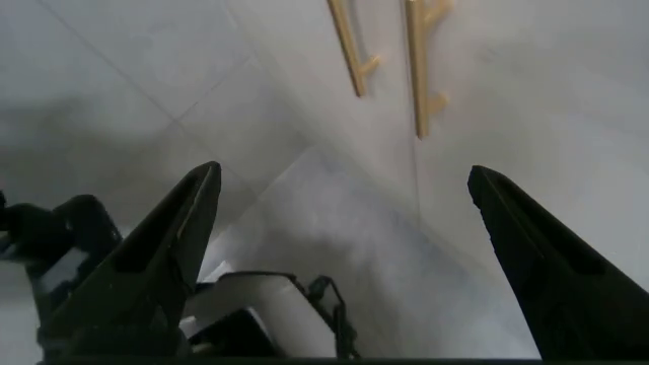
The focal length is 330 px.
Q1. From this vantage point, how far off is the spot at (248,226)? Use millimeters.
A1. Around 1032 millimeters

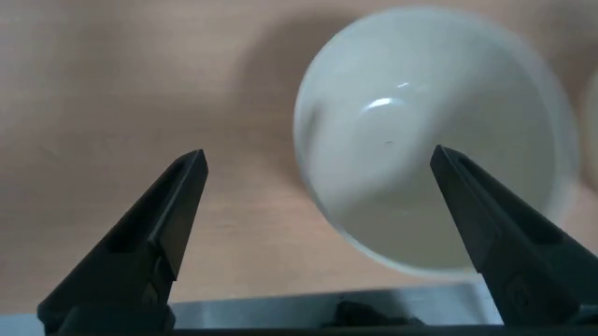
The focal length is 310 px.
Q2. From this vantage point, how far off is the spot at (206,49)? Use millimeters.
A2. Around 235 millimeters

